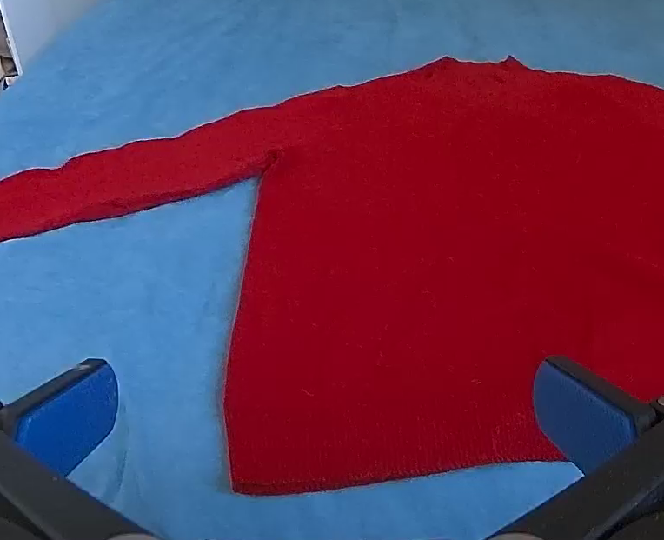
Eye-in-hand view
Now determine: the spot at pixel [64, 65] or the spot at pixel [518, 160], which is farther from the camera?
the spot at pixel [64, 65]
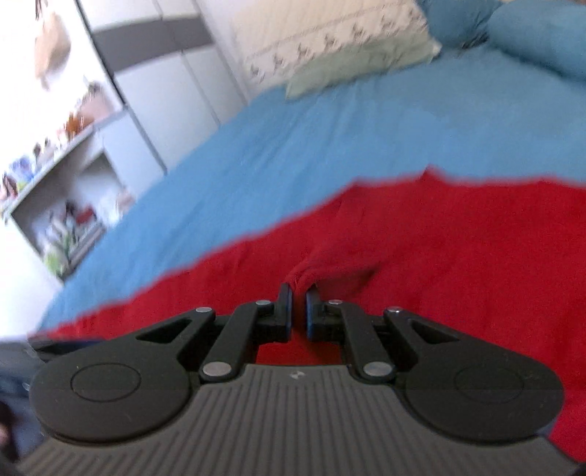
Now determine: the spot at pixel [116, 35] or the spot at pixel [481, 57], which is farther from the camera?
the spot at pixel [116, 35]
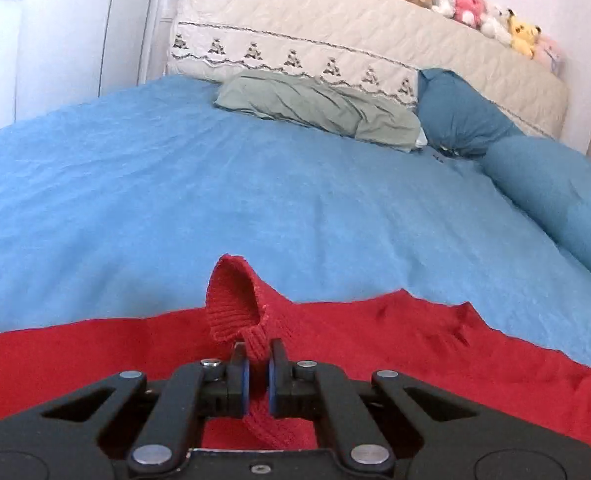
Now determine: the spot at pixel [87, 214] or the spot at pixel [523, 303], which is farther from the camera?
the spot at pixel [523, 303]
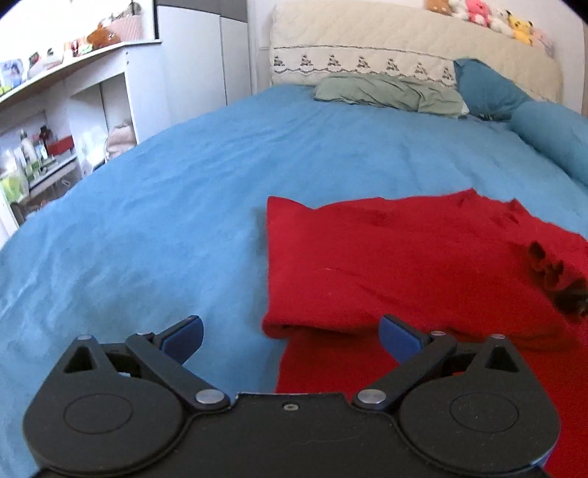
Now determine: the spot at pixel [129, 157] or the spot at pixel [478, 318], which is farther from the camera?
the spot at pixel [129, 157]
